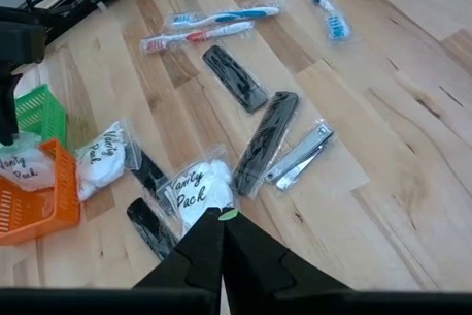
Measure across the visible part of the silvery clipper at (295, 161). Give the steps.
Real size ≈ 8.1 cm
Edge pixels: (274, 183), (330, 127)
Size in the image = √((330 − 274)² + (183 − 127)²) = 79 px
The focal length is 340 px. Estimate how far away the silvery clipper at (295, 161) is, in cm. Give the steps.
Distance = focal length × real size / size in the image = 340 × 8.1 / 79 = 34.9 cm
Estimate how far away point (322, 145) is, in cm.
33.7
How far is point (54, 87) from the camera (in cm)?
58.4
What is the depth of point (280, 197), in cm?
33.8
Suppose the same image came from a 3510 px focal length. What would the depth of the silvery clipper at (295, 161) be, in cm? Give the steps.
Distance = focal length × real size / size in the image = 3510 × 8.1 / 79 = 359.9 cm
